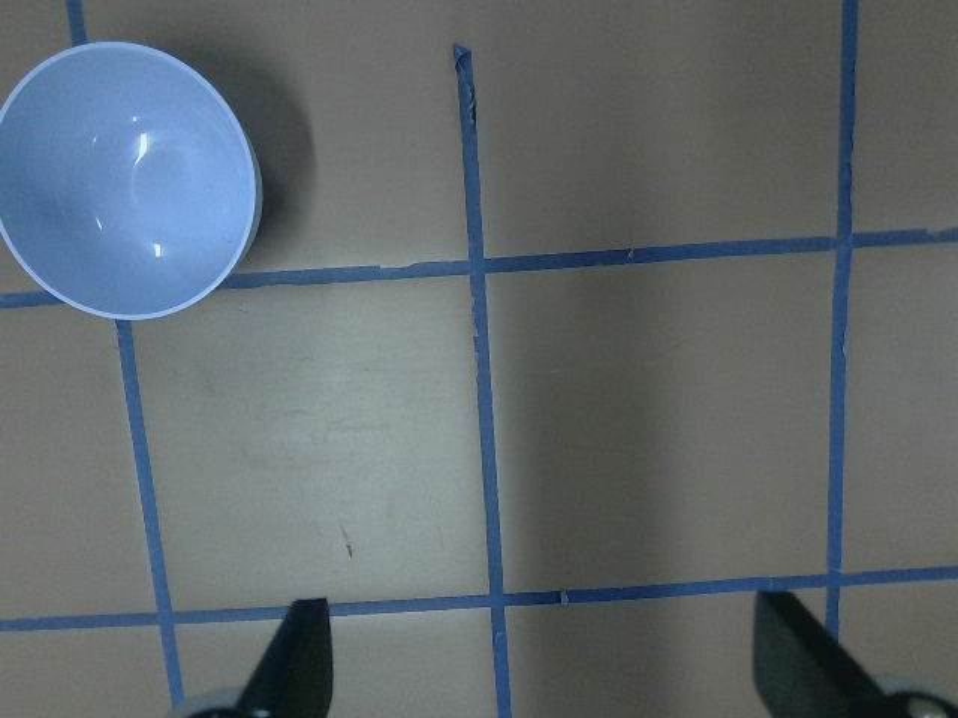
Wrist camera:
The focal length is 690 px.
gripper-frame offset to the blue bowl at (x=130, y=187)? Left 0.241 meters, up 0.136 meters and forward 0.301 meters
